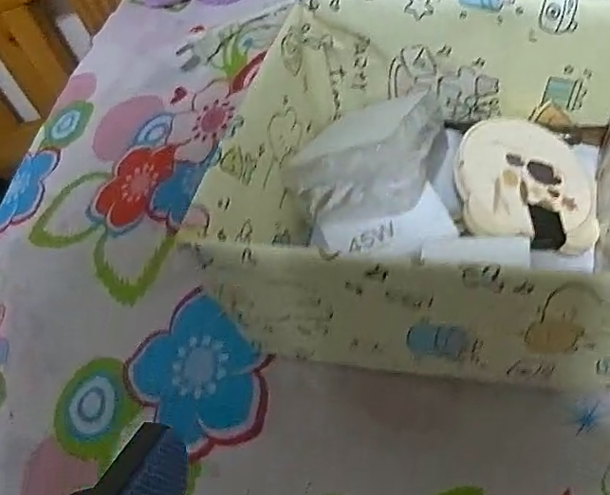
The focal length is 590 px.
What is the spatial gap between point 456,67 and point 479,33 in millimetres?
23

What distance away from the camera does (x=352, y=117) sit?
29.6 cm

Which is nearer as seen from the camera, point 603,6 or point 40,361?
point 603,6

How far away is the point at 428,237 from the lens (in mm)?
254

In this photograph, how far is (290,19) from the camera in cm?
27.2

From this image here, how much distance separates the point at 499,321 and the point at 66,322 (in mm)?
257

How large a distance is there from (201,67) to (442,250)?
0.282 m

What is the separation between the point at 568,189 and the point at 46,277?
0.316 m

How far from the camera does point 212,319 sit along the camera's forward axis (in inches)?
11.99

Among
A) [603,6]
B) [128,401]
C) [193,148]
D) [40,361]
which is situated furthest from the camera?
[193,148]

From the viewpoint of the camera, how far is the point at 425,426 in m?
0.244

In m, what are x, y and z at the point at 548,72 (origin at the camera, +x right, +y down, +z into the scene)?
(0.118, -0.089, 0.263)

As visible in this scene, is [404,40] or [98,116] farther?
[98,116]

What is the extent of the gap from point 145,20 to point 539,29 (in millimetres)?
389

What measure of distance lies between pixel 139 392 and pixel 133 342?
3.0 cm

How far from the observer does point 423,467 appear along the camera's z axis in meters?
0.234

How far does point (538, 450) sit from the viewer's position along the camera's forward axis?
0.732 feet

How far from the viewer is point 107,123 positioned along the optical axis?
43.2 cm

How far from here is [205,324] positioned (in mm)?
304

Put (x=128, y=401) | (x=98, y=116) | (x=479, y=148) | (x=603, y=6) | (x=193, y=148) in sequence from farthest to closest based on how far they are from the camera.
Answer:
(x=98, y=116)
(x=193, y=148)
(x=128, y=401)
(x=479, y=148)
(x=603, y=6)

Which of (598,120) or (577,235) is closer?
(577,235)

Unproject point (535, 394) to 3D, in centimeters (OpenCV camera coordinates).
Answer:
(10.0, 6.5, 23.8)

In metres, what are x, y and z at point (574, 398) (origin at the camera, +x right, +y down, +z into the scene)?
(0.117, 0.067, 0.231)
